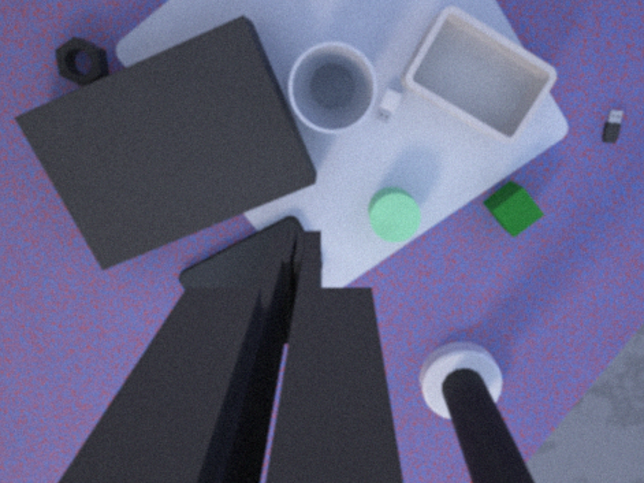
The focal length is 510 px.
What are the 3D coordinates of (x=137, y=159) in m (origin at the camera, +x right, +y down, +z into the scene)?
(-0.166, -0.074, 0.462)

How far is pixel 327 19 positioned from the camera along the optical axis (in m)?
0.472

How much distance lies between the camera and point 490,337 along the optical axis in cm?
57.3

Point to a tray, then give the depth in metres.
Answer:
[477,75], 0.482 metres

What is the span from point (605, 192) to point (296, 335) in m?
0.536

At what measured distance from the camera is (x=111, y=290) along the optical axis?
0.563m

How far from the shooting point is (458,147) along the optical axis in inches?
19.93

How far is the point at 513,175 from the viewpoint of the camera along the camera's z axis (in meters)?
0.516

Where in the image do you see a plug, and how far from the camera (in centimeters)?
[388, 104], 48.5 centimeters

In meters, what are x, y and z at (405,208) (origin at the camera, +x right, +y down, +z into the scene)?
(0.082, -0.032, 0.493)

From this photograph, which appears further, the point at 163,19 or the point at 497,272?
the point at 497,272

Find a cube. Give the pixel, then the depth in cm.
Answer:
(513, 208), 48.9 cm

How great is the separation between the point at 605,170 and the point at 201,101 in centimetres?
40.7

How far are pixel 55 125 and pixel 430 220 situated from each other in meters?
0.368

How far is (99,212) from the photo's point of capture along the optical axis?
1.567ft

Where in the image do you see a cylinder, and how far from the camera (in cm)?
[394, 214], 49.5 cm

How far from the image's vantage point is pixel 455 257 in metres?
0.544

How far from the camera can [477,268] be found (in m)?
0.548

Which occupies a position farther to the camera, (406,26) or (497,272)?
(497,272)

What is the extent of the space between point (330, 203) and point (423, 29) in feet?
0.630

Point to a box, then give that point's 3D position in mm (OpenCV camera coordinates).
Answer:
(171, 144), at (-135, -87, 457)

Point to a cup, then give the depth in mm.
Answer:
(332, 88), 487 mm
